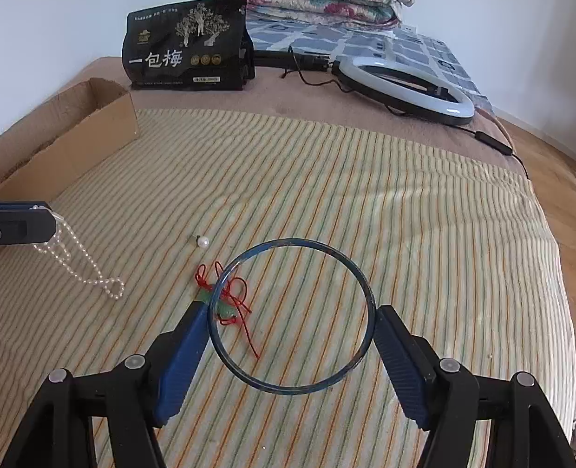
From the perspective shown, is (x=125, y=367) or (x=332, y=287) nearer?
(x=125, y=367)

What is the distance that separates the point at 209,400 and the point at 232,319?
0.180 feet

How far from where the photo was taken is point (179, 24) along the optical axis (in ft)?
1.119

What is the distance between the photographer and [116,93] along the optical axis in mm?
288

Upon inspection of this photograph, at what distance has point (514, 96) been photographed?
1.108 metres

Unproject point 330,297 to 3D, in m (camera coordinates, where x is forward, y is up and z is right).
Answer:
(0.190, -0.043, 0.029)

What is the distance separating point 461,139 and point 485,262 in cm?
22.4

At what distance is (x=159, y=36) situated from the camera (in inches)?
13.99

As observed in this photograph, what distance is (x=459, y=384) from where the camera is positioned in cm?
6.0

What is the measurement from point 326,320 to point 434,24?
5.237 ft

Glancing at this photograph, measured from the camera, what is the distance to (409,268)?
20.4 centimetres

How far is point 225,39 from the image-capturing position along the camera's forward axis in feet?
1.130

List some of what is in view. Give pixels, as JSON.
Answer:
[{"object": "necklace", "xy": [77, 268]}, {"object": "thin blue bangle", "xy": [243, 259]}]

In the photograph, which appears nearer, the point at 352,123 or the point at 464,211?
the point at 464,211

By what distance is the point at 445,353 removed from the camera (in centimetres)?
16.2

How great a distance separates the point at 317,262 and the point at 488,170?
27.1 centimetres

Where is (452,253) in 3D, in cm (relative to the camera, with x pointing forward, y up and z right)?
(21.4, -1.7, 14.0)
